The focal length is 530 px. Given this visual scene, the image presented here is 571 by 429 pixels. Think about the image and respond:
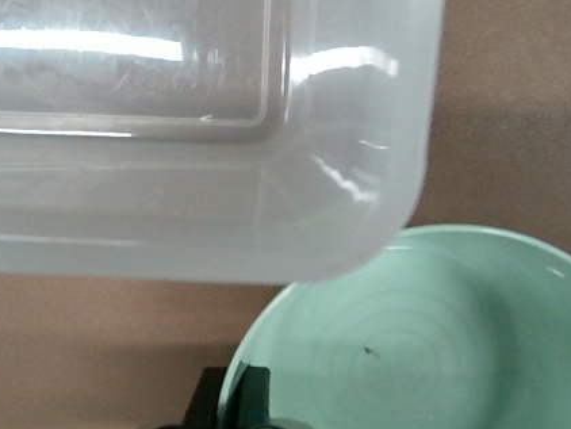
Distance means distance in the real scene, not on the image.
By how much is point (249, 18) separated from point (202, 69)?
0.02 meters

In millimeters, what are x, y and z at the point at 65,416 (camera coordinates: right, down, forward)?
(-75, 68, 173)

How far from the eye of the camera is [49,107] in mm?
154

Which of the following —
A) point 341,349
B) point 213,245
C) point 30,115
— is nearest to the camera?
point 213,245

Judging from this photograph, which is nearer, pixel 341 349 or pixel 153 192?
pixel 153 192

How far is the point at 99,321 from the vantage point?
0.549 feet

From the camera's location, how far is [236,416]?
5.54 inches

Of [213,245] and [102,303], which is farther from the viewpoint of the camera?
[102,303]

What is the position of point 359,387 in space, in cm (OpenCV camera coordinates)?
(2.5, 5.9, 18.0)

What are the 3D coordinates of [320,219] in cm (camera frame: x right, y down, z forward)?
(0.5, 0.1, 7.4)

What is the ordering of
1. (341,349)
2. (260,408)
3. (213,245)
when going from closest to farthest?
(213,245), (260,408), (341,349)

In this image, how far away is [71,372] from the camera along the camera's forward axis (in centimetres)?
17.0

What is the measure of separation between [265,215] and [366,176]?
7.6 centimetres

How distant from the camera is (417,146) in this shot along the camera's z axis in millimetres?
63

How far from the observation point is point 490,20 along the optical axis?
15.8 centimetres

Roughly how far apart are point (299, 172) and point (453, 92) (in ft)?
0.17

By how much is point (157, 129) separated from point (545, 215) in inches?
4.96

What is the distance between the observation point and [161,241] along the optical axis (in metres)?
0.07

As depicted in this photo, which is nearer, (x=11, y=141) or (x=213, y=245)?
(x=213, y=245)

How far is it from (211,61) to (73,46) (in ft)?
0.13

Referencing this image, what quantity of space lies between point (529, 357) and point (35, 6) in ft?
0.61

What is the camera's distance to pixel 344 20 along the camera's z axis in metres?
0.15

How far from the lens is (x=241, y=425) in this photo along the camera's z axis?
0.13 meters
